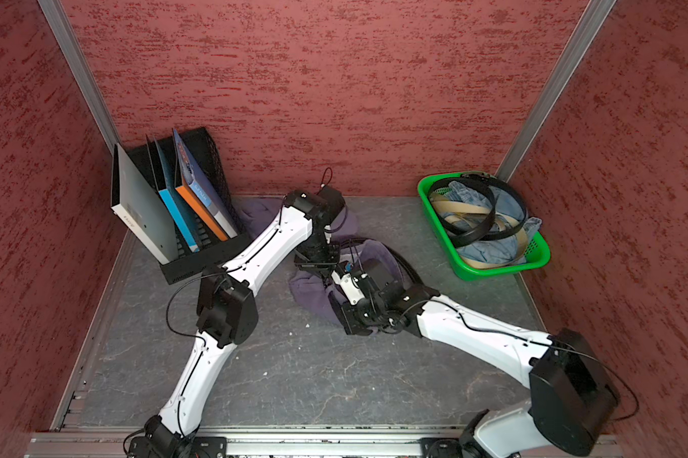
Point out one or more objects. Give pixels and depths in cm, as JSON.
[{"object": "orange folder", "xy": [194, 206], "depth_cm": 89.4}, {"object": "black perforated file rack", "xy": [196, 213], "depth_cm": 91.4}, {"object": "blue white folder", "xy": [207, 184], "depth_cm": 112.7}, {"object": "tan woven belt", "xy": [441, 201], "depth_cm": 114.3}, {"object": "green plastic basket", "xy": [482, 228], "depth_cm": 97.7}, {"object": "blue denim jeans", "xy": [499, 213], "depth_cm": 103.3}]
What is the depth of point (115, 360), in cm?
88.4
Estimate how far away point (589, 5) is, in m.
0.809
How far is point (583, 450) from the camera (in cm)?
43.5
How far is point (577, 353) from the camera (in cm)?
44.8
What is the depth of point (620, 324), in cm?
76.9
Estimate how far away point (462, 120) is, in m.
1.041
